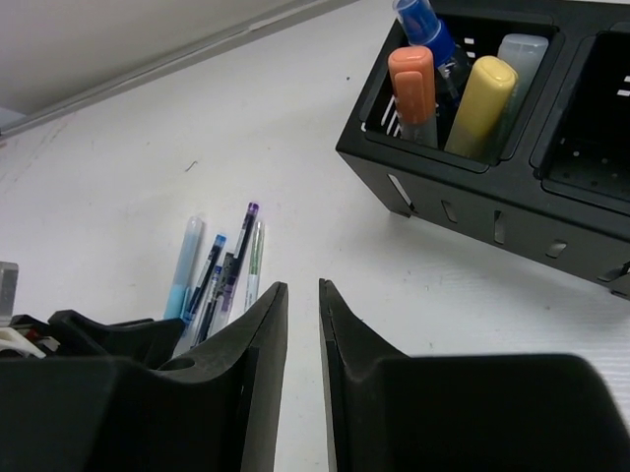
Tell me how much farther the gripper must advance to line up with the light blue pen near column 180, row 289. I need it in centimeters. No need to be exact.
I'd say 14 centimeters.

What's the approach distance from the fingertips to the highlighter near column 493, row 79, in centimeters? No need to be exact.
About 10 centimeters along the axis.

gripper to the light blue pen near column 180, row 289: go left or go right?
Left.

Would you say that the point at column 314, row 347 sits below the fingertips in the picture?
Yes.

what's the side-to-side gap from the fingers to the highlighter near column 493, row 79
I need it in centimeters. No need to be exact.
9 centimeters to the right, approximately.

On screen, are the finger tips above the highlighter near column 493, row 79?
No.

